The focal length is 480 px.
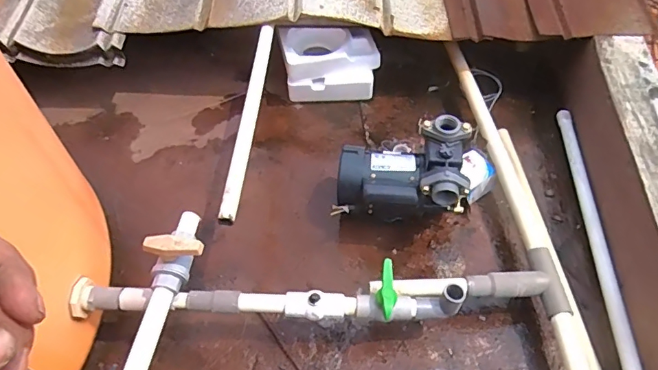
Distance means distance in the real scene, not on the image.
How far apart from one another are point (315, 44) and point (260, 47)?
17.5 cm

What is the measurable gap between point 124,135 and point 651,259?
3.500ft

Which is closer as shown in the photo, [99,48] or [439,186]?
[439,186]

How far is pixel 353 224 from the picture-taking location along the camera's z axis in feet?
3.102

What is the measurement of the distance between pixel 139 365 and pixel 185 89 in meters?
0.824

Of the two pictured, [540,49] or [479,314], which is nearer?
[479,314]

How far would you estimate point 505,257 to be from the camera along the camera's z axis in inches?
34.80

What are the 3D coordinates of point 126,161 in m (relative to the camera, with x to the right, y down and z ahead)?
(-0.437, -0.051, 1.060)

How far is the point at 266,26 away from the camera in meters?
1.029

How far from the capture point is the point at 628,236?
30.88 inches

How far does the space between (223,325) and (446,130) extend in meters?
0.513

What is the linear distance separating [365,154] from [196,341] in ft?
1.431

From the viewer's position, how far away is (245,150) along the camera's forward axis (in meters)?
0.826

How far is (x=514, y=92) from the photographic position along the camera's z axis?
1.177 meters

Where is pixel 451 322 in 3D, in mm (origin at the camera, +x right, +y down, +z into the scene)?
(210, 235, 812)

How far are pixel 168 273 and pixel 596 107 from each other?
0.857 metres

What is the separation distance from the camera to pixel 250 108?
891 millimetres

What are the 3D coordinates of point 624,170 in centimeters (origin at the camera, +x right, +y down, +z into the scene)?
(52.4, -2.5, 82.2)

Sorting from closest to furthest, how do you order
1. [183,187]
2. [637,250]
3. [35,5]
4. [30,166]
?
[30,166] → [637,250] → [183,187] → [35,5]

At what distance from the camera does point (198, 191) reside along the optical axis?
1027mm

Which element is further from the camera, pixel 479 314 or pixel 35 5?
pixel 35 5

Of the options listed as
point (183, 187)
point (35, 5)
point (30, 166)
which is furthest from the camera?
point (35, 5)

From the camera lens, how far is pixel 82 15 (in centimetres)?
109.5
